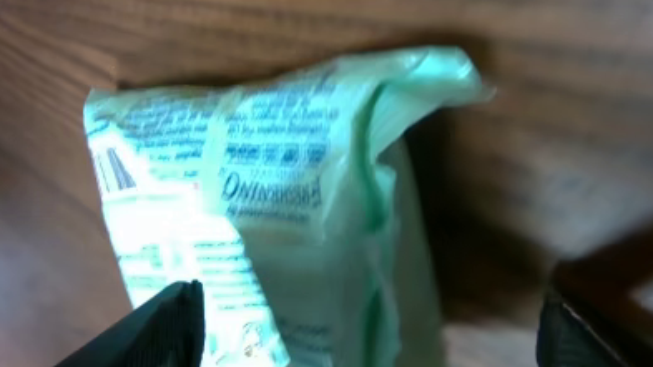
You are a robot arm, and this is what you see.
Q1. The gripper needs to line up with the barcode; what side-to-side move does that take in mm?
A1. left: 57

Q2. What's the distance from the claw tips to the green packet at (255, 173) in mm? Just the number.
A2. 32

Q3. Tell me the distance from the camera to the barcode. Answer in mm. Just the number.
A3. 118

